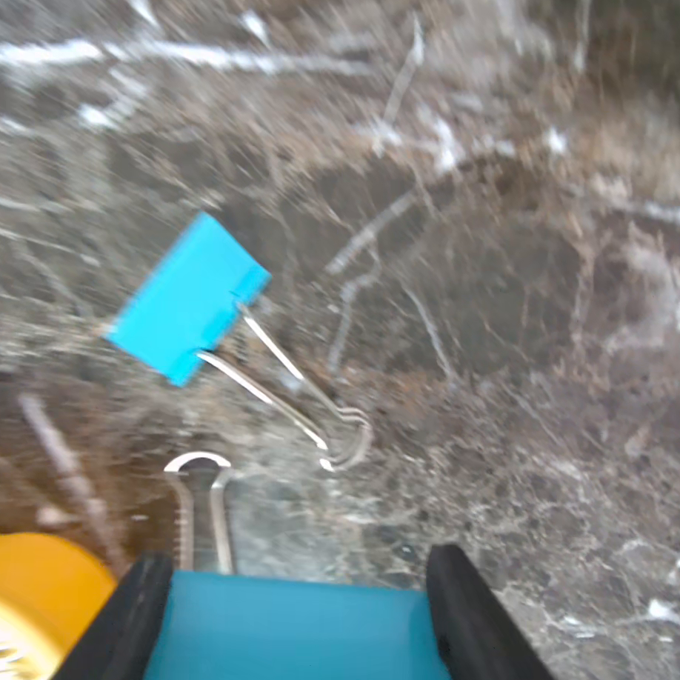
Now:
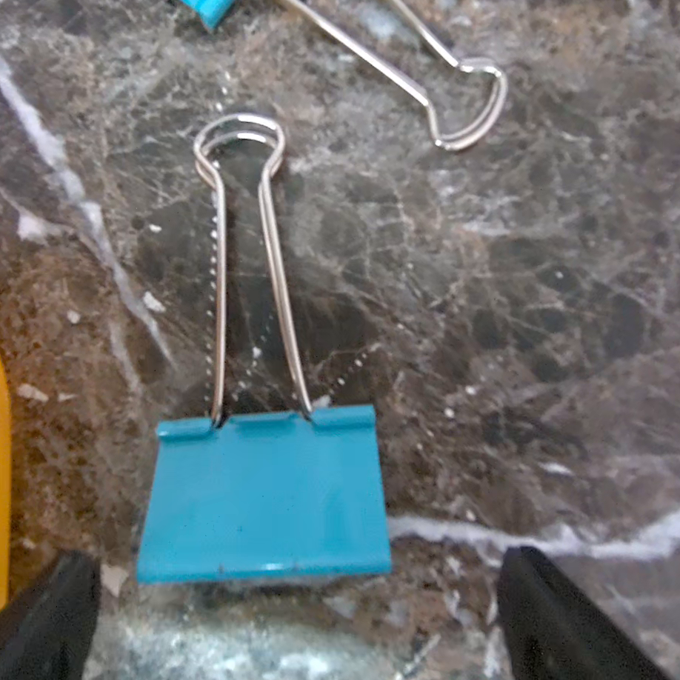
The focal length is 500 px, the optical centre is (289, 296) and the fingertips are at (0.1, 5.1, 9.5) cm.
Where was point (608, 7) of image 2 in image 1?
[432, 375]
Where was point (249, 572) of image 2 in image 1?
out of view
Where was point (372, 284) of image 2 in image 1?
[286, 556]
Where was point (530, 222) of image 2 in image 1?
[387, 514]
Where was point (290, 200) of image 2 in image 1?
[232, 498]
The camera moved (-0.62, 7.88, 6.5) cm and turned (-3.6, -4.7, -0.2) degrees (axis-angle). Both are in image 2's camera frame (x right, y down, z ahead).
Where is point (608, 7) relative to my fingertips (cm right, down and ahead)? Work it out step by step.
Match in image 1: (432, 375)
Lens distortion: small
Without the rotation = (432, 375) rotated by (3.6, 4.7, 0.2) degrees = (476, 345)
Disparity in y = 345 - 7 = 338 px
Pixels from centre = 345 - 296 = 49 px
Depth = (focal length * move down - pixels from centre * move ahead) / disparity = (500 * 7.88 - 49 * 6.5) / 338 = (3940 - 318.5) / 338 = 3621.5 / 338 = 10.7 cm
Right of the camera ~ 6.8 cm
Down from the camera ~ -5.8 cm
Offset = (right, down, depth) - fingertips = (6.8, -5.8, 10.7) - (0.1, 5.1, 9.5) = (6.7, -10.9, 1.2) cm
Would the fingertips close on that exact spot? no
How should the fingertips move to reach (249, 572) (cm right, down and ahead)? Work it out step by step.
Match in image 1: out of view, so can't triangulate
Depth by eye ~ 9.6 cm
Right of the camera ~ -0.8 cm
Down from the camera ~ 5.0 cm
Offset = (right, down, depth) - fingertips = (-0.8, 5.0, 9.6) - (0.1, 5.1, 9.5) = (-0.9, -0.1, 0.1) cm
Would the fingertips close on that exact spot? yes
